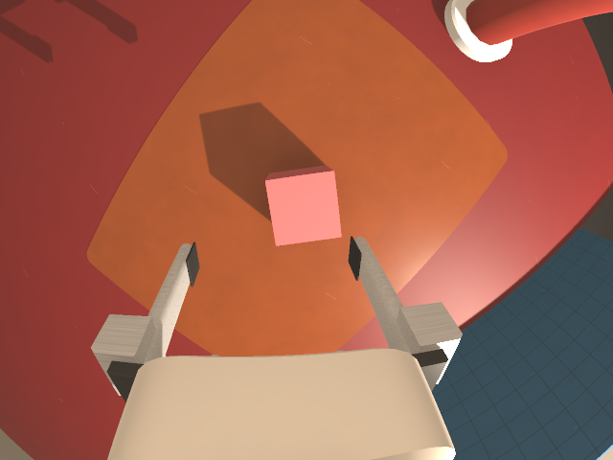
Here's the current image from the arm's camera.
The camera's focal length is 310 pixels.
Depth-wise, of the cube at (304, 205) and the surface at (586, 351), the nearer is the cube at (304, 205).
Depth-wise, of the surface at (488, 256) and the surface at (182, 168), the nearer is the surface at (182, 168).
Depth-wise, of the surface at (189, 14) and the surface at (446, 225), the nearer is the surface at (189, 14).
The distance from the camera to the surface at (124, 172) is 30cm.
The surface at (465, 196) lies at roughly 33cm from the camera.
